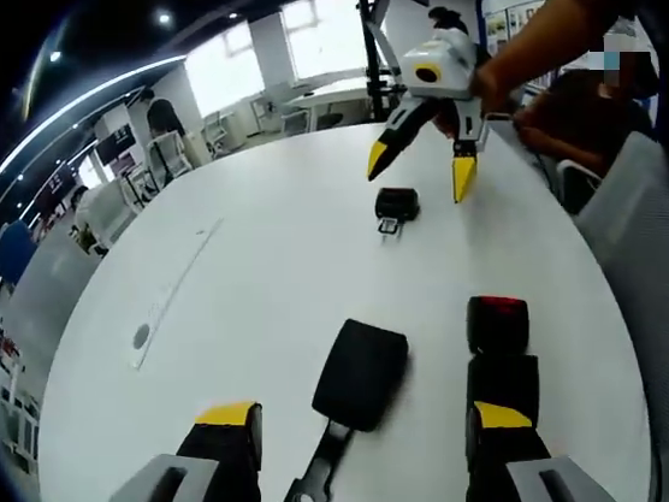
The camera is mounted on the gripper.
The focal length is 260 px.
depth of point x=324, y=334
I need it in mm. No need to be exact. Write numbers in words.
Two hundred fifteen millimetres.

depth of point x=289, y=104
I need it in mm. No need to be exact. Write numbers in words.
Two thousand eighty-eight millimetres.

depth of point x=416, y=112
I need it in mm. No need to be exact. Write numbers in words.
Two hundred fifty-nine millimetres.

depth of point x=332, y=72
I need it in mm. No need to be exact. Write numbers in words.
Three thousand five hundred ninety-nine millimetres.

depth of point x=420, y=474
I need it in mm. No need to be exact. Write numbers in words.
One hundred eleven millimetres.

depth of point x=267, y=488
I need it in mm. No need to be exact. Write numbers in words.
One hundred twenty-two millimetres.

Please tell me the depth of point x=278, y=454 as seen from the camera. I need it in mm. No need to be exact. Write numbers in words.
One hundred forty-three millimetres.

